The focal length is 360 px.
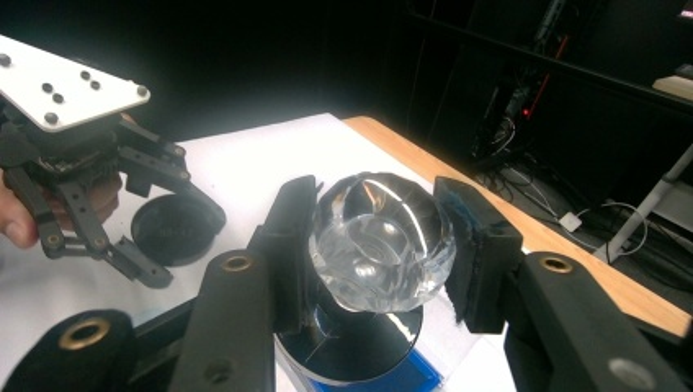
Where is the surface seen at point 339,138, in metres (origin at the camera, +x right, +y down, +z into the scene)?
(-0.011, -0.097, 0.596)

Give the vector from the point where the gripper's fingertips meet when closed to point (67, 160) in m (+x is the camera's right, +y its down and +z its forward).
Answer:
(-0.185, -0.029, 0.111)

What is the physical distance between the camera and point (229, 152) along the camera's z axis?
51.6 centimetres

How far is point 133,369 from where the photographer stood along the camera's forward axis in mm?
57

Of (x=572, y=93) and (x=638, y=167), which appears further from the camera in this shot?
(x=572, y=93)

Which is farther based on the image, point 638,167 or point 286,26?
point 638,167

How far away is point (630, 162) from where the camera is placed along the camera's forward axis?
1.453 metres

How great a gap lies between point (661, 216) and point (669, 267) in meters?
0.234

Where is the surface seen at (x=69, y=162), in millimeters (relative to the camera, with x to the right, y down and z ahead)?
(-175, -21, 224)

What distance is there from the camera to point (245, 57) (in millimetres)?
1113

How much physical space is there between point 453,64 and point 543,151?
82.1cm

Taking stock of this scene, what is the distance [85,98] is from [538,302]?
235mm

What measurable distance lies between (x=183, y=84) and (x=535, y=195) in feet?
5.588

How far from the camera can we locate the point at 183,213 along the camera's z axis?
247mm

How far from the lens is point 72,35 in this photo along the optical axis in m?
0.778

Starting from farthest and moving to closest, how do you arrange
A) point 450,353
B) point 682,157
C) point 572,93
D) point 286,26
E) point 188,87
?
point 572,93, point 682,157, point 286,26, point 188,87, point 450,353

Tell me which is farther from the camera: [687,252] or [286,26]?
[687,252]

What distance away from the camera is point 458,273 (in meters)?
0.085

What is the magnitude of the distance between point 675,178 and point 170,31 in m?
1.745

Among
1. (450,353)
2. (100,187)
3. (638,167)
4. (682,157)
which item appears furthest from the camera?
(638,167)

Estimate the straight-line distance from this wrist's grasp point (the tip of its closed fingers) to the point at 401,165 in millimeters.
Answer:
448

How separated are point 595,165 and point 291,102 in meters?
1.375

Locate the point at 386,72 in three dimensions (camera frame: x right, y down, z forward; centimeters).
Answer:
(17.6, -53.2, 153.5)

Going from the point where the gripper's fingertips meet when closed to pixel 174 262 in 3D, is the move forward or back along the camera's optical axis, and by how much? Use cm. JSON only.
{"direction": "forward", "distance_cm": 12.0}

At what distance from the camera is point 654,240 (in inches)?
58.03

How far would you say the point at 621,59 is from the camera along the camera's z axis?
1.428 metres

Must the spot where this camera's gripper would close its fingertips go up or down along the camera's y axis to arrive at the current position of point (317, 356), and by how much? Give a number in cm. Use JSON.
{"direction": "down", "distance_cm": 3.8}
